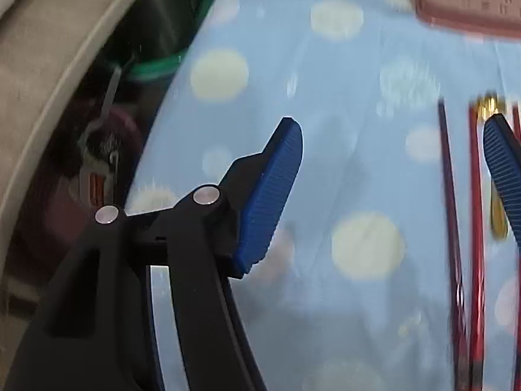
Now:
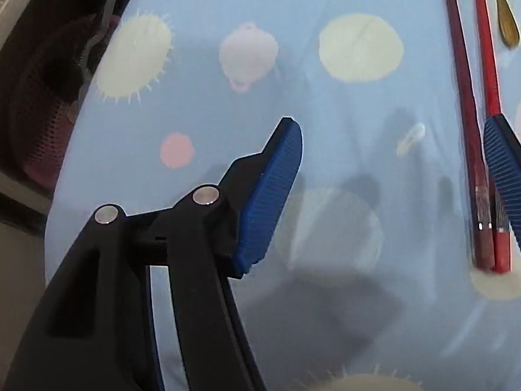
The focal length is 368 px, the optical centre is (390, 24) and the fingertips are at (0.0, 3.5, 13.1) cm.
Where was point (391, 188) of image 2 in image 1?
[392, 360]
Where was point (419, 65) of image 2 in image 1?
[417, 259]
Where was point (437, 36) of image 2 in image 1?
[434, 229]
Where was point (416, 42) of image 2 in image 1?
[415, 237]
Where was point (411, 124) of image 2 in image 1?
[410, 312]
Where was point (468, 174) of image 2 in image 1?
[453, 349]
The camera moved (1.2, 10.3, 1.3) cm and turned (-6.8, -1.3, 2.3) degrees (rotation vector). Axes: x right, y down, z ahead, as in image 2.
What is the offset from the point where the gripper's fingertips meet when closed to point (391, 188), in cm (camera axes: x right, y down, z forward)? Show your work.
Match in image 1: (392, 360)
Lens distortion: too large to triangulate
Estimated depth ≈ 15.7 cm
Right of the camera ≈ 0.1 cm
Down from the camera ≈ 7.5 cm
From the fingertips = (right, down, depth) - fingertips = (0.1, 7.5, 15.7) - (0.0, 3.5, 13.1) = (0.1, 4.0, 2.6) cm
Between the fingers? no
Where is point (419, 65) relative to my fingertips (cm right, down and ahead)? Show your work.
Match in image 1: (417, 259)
Lens distortion: too large to triangulate
Estimated depth ≈ 20.0 cm
Right of the camera = (x - centre x) × depth / focal length = (419 - 390) × 20.0 / 368 = 1.6 cm
Down from the camera = (y - centre y) × depth / focal length = (65 - 24) × 20.0 / 368 = 2.2 cm
From the fingertips = (right, down, depth) - fingertips = (1.6, 2.2, 20.0) - (0.0, 3.5, 13.1) = (1.6, -1.3, 6.9) cm
Between the fingers? no
